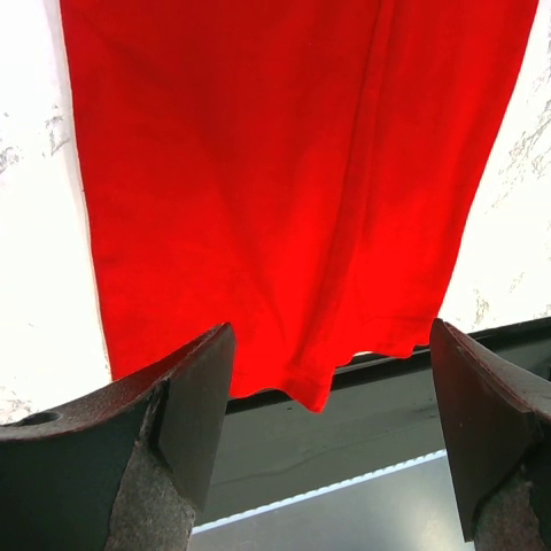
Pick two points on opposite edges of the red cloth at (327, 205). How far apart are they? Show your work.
Actual span ≈ 20.6 cm
Edge pixels: (87, 205), (470, 205)
Apparent span = 470 - 87 = 383 px
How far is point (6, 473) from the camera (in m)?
0.049
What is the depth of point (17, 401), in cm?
24.2
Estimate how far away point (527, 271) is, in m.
0.344
